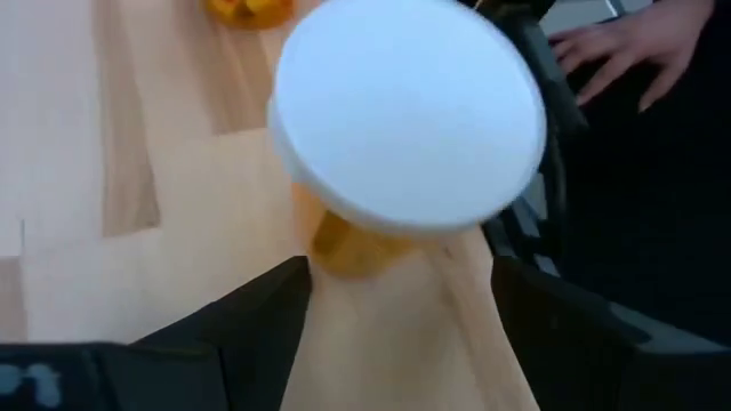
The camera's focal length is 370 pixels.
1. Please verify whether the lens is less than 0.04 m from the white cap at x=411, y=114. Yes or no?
No.
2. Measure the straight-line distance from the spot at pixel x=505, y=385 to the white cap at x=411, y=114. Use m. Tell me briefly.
0.090 m
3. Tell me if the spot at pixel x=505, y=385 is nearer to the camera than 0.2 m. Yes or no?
Yes.
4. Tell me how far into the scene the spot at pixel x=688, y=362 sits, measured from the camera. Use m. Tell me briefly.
The camera is 0.047 m from the spot at pixel x=688, y=362.
